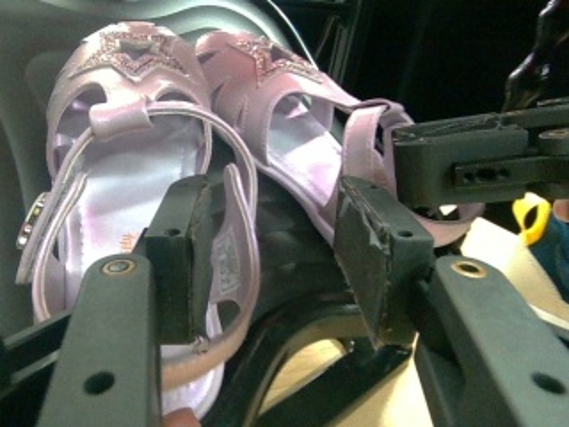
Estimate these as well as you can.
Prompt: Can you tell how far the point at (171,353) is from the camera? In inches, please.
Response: 3.2 inches

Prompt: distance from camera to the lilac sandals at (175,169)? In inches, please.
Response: 6.4 inches

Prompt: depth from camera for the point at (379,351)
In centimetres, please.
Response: 28.4 centimetres

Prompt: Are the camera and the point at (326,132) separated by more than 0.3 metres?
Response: nope

